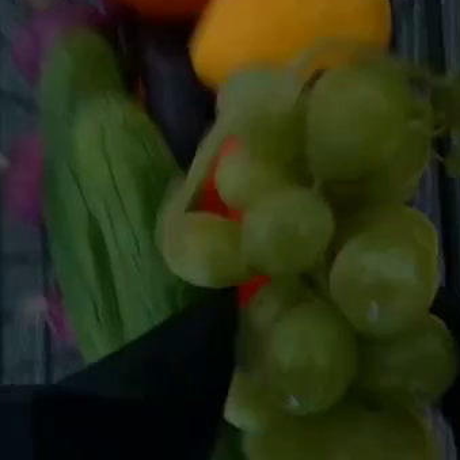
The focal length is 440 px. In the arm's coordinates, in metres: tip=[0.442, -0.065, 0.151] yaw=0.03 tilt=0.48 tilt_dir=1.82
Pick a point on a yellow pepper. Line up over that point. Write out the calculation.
Yellow pepper: at (267, 18)
Where the gripper would land: (336, 307)
Error right in the picture ≈ -0.020 m
Error up in the picture ≈ 0.088 m
Picture right, in the arm's axes = (cos(yaw), sin(yaw)) = (cos(0.03), sin(0.03)) = (1.000, 0.030)
Picture up, in the arm's axes = (-sin(yaw), cos(yaw)) = (-0.030, 1.000)
Move = error right × picture right + error up × picture up = -0.020 × (1.000, 0.030) + 0.088 × (-0.030, 1.000) = (-0.023, 0.087) m
Target = tip + move = (0.442, -0.065) + (-0.023, 0.087) = (0.419, 0.022) m
Distance to move = √((-0.023)² + 0.087²) = 0.090 m
Already lined up (within 0.02 m)? 0.090 ≥ 0.02, so no
